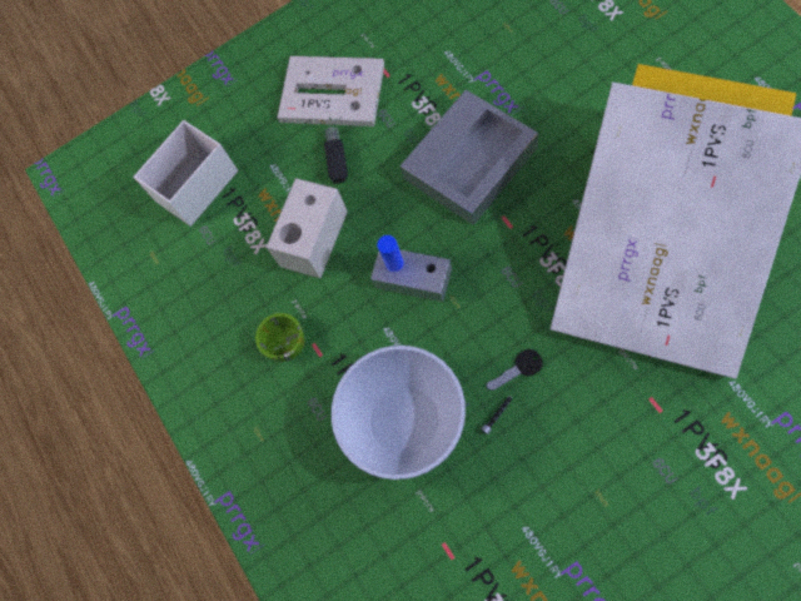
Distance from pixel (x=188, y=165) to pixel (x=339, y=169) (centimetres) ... 16 cm
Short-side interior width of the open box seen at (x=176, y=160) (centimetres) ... 4 cm
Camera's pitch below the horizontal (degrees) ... 68°
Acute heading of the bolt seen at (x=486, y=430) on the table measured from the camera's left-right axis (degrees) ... 51°
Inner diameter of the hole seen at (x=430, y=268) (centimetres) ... 1 cm
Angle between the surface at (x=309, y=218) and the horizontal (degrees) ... 0°
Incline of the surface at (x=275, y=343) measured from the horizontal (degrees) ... 0°
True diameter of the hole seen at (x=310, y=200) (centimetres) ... 1 cm
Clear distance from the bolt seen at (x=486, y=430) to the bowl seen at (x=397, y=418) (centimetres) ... 2 cm
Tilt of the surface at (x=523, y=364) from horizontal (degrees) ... 1°
